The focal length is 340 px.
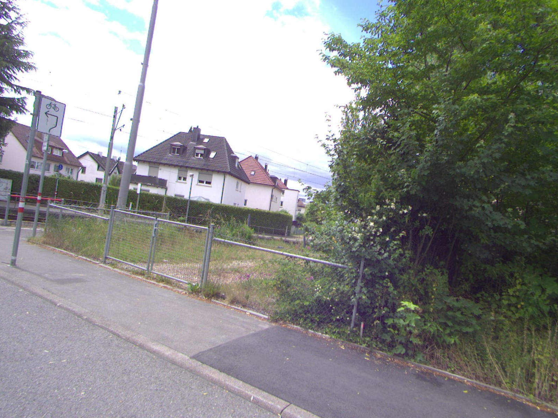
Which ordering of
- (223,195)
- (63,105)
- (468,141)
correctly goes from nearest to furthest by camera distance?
(468,141) < (63,105) < (223,195)

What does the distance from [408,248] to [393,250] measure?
199 millimetres

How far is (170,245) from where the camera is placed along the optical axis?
1040 cm

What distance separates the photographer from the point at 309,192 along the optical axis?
512 centimetres

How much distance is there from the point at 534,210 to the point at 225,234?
1043cm

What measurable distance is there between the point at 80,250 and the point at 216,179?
3311 cm

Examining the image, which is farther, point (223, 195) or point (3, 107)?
point (223, 195)

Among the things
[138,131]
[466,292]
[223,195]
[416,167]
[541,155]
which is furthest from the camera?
[223,195]

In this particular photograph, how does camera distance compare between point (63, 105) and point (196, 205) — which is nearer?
point (63, 105)

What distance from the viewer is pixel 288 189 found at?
76.2 meters

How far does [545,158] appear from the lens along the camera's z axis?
4.62m

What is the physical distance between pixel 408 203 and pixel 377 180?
505 mm

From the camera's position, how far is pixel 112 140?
22.7 m

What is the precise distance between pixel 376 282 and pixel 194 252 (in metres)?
7.03

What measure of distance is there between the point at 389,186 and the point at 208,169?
3744 centimetres

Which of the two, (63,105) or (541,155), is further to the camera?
(63,105)

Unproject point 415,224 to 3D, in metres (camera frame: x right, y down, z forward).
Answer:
(1.97, 0.21, 4.91)

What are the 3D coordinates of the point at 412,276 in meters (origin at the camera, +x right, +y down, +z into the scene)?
(1.69, 0.82, 4.27)

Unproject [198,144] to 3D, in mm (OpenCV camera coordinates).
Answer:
(-10238, -7946, 44683)

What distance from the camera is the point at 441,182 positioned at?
161 inches

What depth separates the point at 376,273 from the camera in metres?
4.34

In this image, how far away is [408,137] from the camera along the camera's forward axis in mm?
3820

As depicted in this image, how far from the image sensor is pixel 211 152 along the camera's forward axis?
43211mm
